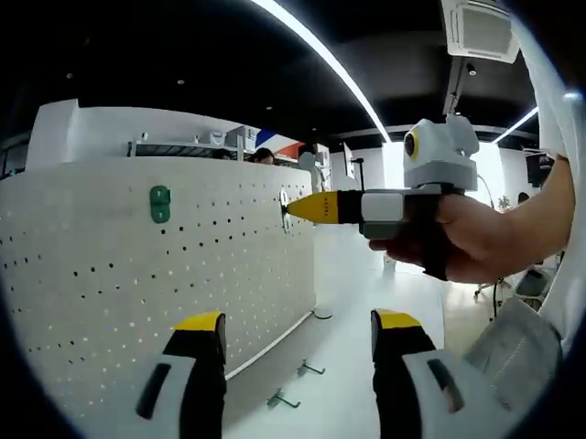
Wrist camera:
Estimate depth: the point at 378,126.

About 356.0 cm

Estimate depth: the point at 375,178.

About 515.2 cm

Estimate depth: the point at 230,188.

About 27.4 cm

Estimate depth: the point at 155,176.

About 17.7 cm

Estimate depth: the point at 249,350.

About 30.5 cm

Estimate depth: the point at 295,177.

About 41.1 cm

distance camera the point at 361,159

About 207.3 cm

